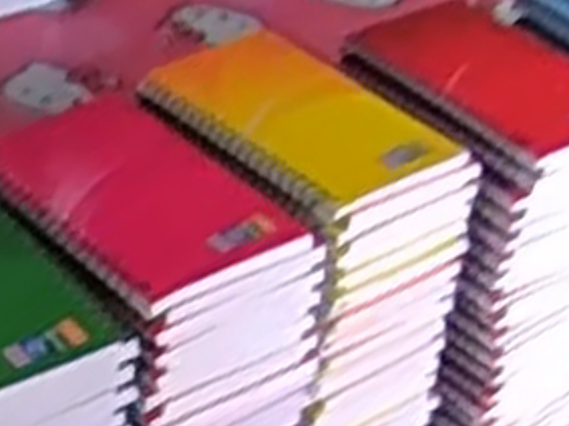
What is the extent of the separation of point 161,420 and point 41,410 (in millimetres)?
73

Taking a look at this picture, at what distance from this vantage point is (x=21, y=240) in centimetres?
61.7

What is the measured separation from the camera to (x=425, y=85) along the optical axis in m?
0.750

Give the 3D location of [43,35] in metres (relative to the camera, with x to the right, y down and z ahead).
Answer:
(-0.199, -0.147, 1.313)

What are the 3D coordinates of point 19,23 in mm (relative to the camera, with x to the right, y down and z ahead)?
(-222, -159, 1328)

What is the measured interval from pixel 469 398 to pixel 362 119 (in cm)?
16.9

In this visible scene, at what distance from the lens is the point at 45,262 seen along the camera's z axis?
0.599 meters

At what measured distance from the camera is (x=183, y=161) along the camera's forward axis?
67.1cm

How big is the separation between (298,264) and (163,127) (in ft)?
0.319

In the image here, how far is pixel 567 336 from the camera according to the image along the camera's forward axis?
82.5 centimetres

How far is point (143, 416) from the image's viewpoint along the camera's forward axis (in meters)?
0.613

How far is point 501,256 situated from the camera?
2.431ft

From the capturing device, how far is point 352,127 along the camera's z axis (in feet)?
2.299

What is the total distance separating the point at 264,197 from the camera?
0.643 meters

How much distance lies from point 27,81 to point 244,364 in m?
0.616

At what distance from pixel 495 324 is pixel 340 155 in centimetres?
13.6

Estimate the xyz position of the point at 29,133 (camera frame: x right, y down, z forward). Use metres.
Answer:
(-0.108, -0.034, 0.674)

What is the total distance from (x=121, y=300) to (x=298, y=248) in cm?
8.1
